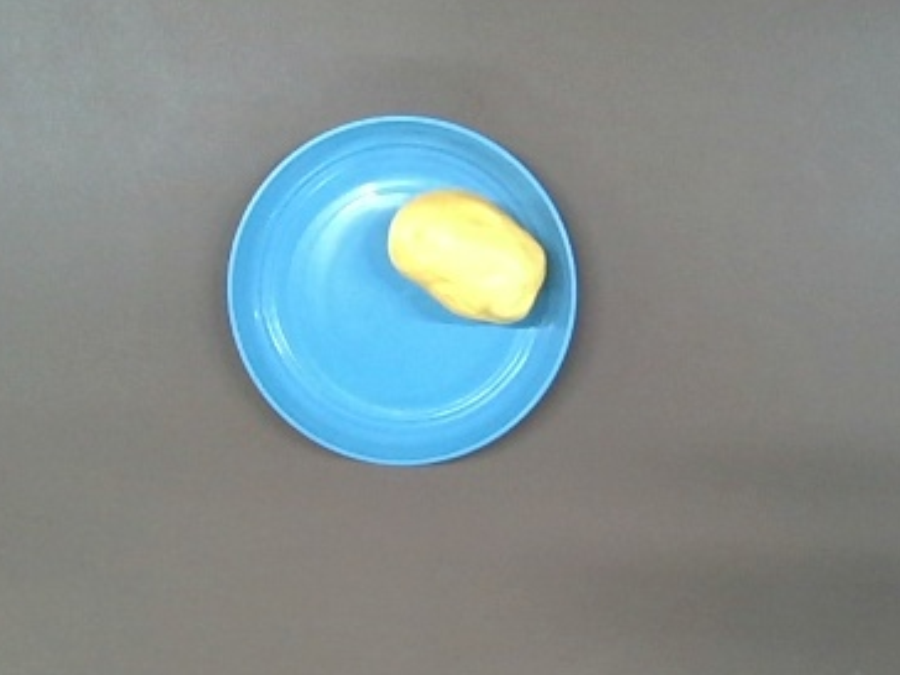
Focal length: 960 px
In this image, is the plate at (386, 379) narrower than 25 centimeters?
Yes
